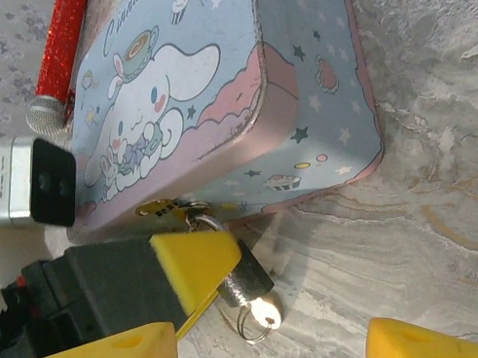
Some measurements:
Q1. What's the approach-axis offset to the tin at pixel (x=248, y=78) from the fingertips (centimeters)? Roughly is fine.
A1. About 5 cm.

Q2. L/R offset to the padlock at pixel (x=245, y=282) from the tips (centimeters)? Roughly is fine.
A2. Left: 1 cm.

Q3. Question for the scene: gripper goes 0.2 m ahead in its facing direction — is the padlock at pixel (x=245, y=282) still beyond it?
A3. No.

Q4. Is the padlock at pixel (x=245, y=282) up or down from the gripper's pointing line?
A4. Down.

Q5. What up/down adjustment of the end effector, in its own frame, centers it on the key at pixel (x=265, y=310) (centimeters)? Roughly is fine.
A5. Down: 6 cm.

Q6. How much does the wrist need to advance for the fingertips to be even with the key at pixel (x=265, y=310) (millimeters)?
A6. About 78 mm.

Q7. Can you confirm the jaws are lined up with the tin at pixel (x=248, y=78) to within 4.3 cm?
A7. No.

